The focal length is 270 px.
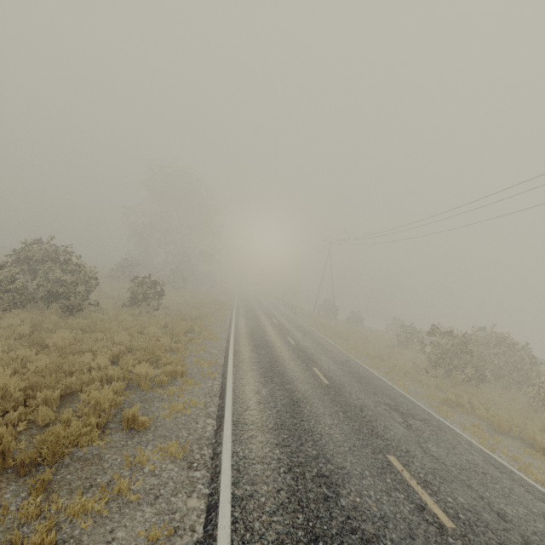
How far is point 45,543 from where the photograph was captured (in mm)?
3016

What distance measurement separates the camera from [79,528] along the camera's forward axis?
3479mm

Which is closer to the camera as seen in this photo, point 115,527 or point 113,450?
point 115,527

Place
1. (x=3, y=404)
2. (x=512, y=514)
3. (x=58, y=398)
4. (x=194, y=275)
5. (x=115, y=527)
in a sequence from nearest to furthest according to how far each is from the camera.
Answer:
(x=115, y=527) → (x=512, y=514) → (x=3, y=404) → (x=58, y=398) → (x=194, y=275)

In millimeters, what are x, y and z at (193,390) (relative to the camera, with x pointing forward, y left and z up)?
(8016, 2317, -3469)

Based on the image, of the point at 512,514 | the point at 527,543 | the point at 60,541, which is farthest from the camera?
the point at 512,514

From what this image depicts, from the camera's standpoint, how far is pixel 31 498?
11.6 ft

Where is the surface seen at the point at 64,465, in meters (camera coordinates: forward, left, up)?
(4.41, 3.37, -3.12)

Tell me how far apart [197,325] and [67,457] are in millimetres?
10895

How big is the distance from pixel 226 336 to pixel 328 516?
1190 cm

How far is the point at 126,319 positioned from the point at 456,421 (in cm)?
1483

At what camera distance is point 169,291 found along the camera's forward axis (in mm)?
28812

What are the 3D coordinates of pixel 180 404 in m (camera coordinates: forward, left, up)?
(6.77, 2.27, -3.27)

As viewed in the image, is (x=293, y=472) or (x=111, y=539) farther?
(x=293, y=472)

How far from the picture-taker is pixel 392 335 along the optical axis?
110ft

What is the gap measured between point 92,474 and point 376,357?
681 inches

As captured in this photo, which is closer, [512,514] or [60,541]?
[60,541]

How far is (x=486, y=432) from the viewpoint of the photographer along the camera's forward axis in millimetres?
9359

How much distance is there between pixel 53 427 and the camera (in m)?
4.85

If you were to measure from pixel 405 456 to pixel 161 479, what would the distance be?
5233 mm

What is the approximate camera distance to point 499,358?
53.7 ft
